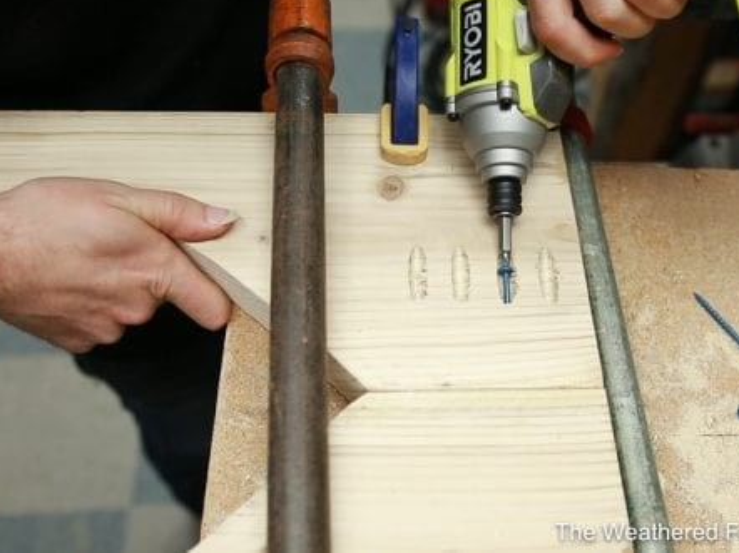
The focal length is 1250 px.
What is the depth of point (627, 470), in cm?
68.2
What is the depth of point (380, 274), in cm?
71.7
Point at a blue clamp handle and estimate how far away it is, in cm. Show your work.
Location: (405, 82)
Endpoints: (405, 144), (407, 15)
Apparent size = √((407 − 405)² + (144 − 15)²) = 129 px
True size ≈ 7.9 cm
Depth = focal length × true size / apparent size = 1250 × 7.9 / 129 = 76.6 cm
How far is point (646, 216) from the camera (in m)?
0.816
